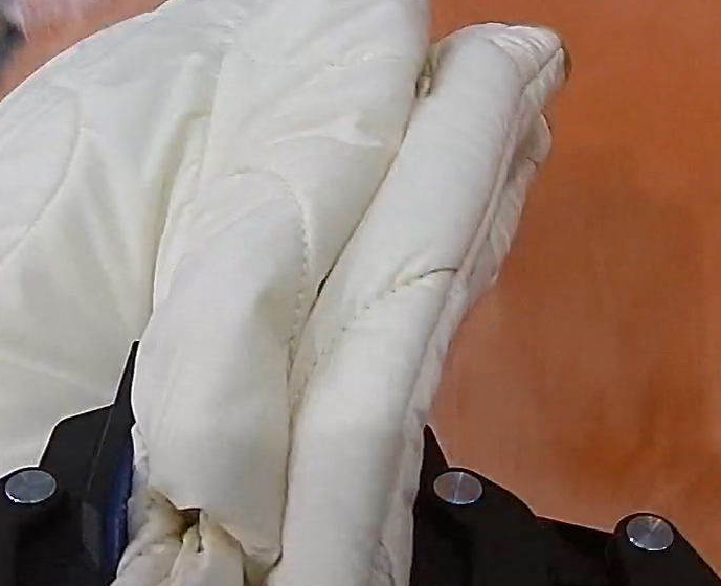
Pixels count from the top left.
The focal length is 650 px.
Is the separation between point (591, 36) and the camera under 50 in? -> yep
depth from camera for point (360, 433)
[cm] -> 8.3 cm
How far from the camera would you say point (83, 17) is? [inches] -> 51.9 in
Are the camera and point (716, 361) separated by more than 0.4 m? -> nope
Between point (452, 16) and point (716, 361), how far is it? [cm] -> 46.5 cm
